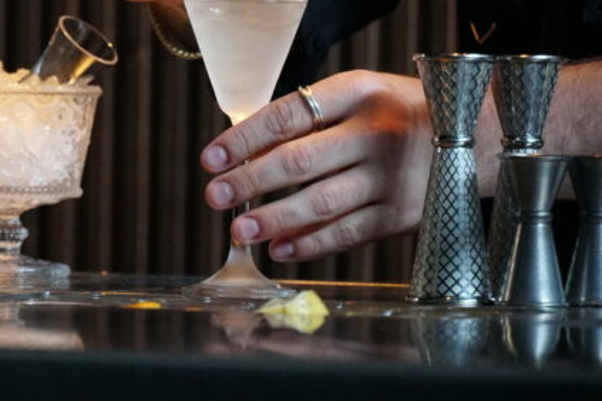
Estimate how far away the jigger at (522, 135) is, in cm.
284.0
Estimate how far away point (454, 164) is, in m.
2.774
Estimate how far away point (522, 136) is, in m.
2.818
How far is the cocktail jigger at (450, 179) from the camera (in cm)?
279.6
